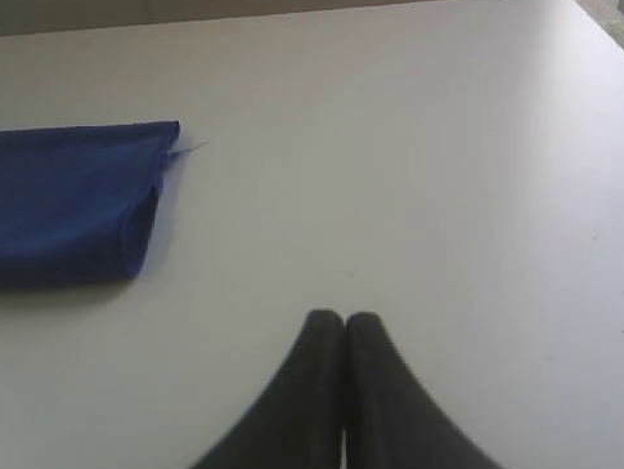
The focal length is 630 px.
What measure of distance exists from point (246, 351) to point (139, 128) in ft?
0.749

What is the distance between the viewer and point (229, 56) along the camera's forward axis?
0.602m

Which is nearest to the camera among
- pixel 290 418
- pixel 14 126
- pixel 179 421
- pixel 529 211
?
pixel 290 418

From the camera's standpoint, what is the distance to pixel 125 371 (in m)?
0.319

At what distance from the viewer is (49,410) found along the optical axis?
307 millimetres

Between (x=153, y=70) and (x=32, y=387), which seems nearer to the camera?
(x=32, y=387)

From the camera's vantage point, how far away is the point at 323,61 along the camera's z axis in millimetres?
573

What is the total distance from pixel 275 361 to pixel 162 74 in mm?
360

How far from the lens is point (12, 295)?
1.217ft

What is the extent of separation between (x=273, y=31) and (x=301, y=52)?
65 millimetres

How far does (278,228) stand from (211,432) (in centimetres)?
13.9

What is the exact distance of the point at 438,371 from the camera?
298 millimetres

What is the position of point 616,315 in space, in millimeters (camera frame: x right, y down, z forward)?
(151, 40, 313)

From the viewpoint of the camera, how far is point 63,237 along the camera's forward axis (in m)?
0.373

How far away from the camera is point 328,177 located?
1.408 feet

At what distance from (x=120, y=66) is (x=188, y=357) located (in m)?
0.377

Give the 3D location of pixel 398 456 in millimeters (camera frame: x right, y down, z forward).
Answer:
(10, 25, 74)

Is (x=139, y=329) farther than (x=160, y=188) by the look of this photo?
No

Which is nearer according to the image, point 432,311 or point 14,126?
point 432,311

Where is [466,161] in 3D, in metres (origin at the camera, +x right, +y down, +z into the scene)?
(0.106, -0.050, 0.429)

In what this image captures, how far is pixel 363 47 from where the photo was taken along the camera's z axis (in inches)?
23.23

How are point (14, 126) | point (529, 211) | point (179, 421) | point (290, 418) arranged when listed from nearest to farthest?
point (290, 418) → point (179, 421) → point (529, 211) → point (14, 126)

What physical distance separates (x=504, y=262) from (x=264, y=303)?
13.4 cm
